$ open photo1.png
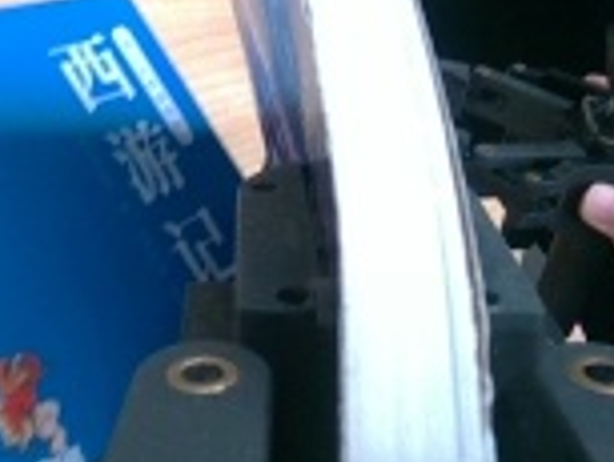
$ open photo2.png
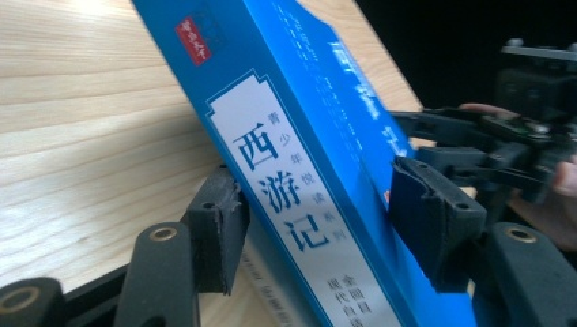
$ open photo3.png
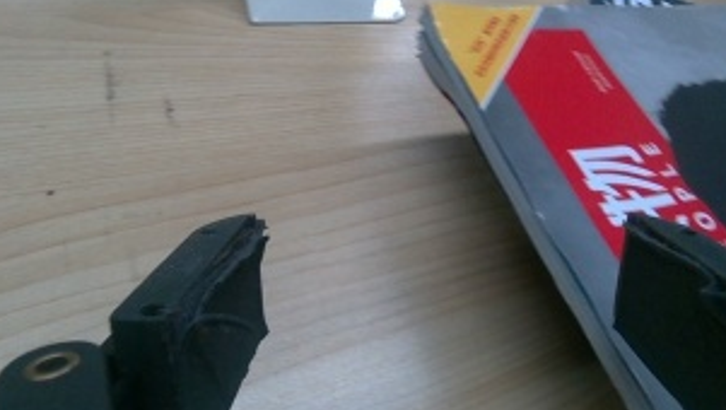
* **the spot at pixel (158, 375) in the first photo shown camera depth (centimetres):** 7.4
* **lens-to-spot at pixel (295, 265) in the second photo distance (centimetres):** 8.3
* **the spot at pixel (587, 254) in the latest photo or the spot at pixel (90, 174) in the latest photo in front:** spot at pixel (587, 254) in the latest photo
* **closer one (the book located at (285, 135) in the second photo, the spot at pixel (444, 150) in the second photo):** book located at (285, 135) in the second photo
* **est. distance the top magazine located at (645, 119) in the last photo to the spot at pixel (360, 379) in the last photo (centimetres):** 13.1
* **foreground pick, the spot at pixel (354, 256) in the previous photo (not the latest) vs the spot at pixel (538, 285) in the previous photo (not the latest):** spot at pixel (538, 285) in the previous photo (not the latest)
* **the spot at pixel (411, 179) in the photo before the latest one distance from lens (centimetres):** 8.4
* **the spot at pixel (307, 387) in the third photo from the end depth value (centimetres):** 8.2
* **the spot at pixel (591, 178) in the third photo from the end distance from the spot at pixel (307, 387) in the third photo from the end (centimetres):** 28.7
